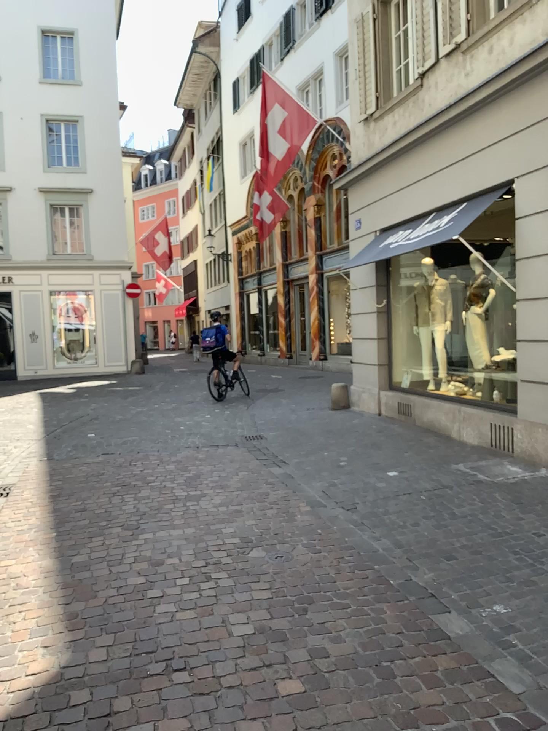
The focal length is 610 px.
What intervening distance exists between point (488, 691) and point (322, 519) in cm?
226

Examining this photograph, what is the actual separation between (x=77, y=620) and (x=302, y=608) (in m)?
1.20

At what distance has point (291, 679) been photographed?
8.68 feet

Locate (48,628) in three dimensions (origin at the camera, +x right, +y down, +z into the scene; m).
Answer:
(-1.17, 1.37, 3.16)

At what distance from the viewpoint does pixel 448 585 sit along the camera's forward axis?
140 inches

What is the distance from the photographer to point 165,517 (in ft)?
16.1

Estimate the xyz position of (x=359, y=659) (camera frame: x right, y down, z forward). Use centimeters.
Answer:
(39, 136, 280)

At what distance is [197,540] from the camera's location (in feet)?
14.3

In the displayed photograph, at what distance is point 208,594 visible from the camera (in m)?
3.47

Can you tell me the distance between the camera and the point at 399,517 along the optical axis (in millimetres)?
4738

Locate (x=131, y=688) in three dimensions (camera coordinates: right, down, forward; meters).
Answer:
(-0.61, 1.39, 2.61)

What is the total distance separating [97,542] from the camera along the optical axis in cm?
438

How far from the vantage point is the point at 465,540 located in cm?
423

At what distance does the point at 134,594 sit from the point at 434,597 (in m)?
1.70

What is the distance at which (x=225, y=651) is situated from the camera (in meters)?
2.87
